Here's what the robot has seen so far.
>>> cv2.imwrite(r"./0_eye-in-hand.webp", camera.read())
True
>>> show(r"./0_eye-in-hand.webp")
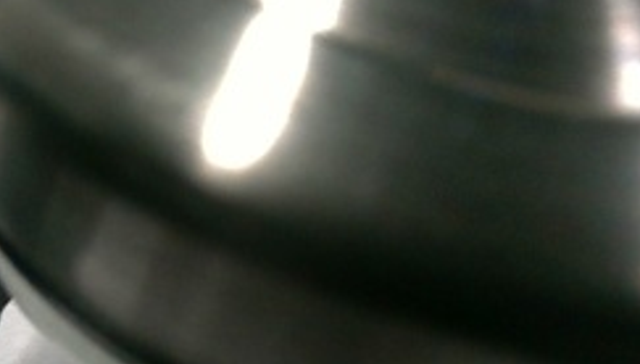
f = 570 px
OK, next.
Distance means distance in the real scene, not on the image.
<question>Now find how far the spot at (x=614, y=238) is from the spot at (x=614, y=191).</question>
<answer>1.0 inches</answer>
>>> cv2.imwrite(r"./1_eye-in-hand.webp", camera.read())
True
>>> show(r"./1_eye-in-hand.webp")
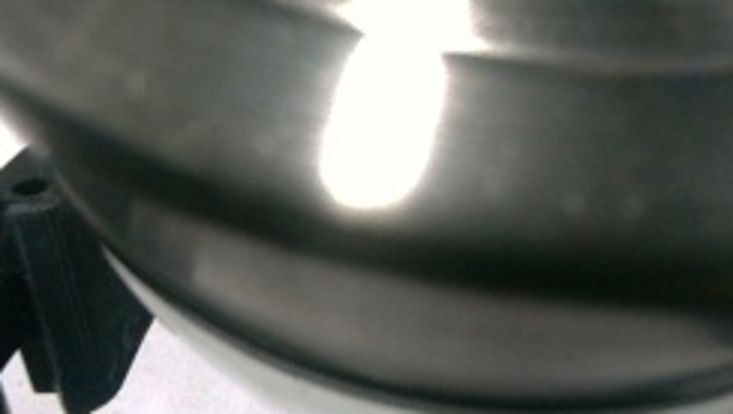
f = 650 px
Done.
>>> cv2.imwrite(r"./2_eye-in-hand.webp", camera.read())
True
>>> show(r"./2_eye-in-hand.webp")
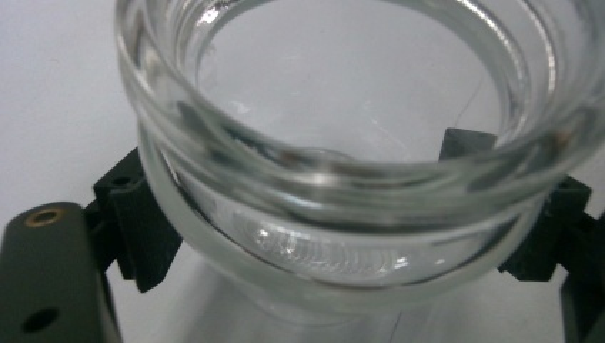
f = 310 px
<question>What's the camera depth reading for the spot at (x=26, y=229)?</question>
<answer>2.5 inches</answer>
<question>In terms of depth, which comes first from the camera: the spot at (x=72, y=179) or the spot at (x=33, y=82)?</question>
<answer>the spot at (x=72, y=179)</answer>
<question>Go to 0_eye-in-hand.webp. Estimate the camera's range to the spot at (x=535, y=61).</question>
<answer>8.1 inches</answer>
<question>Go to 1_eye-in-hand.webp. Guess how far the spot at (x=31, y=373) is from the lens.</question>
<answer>3.3 inches</answer>
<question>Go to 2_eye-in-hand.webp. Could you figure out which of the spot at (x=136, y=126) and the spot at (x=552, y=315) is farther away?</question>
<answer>the spot at (x=136, y=126)</answer>
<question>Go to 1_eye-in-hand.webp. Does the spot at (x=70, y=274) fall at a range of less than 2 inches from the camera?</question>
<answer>no</answer>
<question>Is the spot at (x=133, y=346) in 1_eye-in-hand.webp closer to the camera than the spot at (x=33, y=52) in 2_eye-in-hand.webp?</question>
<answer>yes</answer>
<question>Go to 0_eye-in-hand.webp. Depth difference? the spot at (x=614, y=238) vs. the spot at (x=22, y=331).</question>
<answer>2.1 inches</answer>
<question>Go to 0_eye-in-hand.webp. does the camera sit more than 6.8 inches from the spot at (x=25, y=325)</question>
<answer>no</answer>
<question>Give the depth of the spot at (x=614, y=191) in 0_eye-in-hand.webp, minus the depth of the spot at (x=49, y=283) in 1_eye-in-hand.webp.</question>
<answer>3.8 inches</answer>
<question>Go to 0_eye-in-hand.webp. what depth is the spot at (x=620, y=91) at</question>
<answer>8.1 inches</answer>
